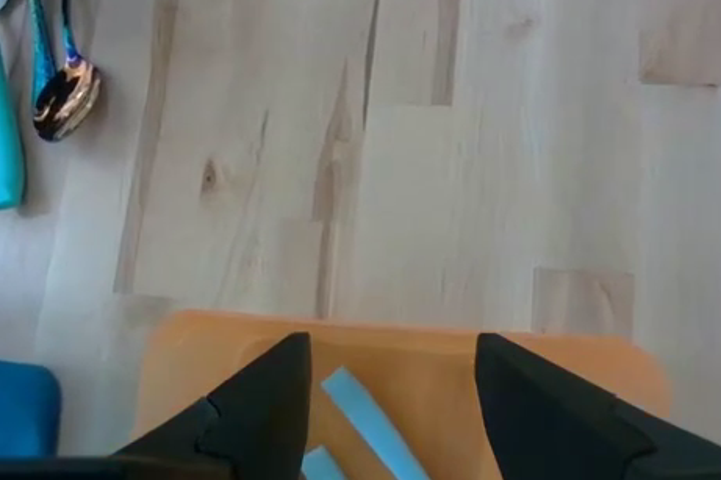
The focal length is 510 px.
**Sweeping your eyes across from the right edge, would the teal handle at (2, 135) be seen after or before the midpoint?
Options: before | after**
after

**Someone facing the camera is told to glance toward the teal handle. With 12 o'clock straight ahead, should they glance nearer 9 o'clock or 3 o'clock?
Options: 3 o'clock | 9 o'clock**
3 o'clock

